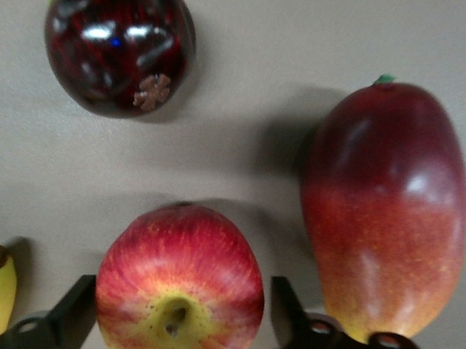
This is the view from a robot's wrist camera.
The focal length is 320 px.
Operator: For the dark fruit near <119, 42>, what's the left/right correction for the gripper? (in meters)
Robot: 0.020m to the left
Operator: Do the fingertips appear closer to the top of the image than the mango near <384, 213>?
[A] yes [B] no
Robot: B
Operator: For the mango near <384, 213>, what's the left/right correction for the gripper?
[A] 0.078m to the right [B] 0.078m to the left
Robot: A
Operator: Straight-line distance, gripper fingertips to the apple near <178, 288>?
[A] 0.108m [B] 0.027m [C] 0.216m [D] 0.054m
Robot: D
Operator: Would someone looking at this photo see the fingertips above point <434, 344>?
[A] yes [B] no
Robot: A
